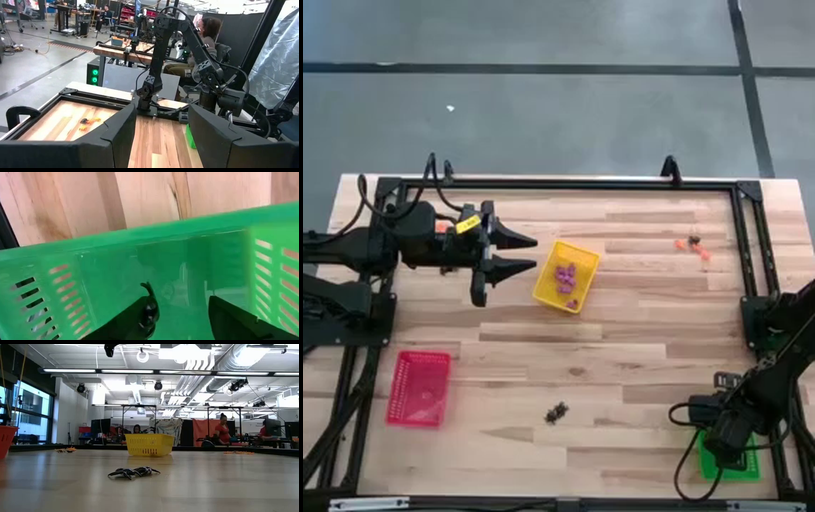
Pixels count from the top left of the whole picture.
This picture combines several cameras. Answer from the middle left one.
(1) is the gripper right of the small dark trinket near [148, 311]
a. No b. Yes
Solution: b. Yes
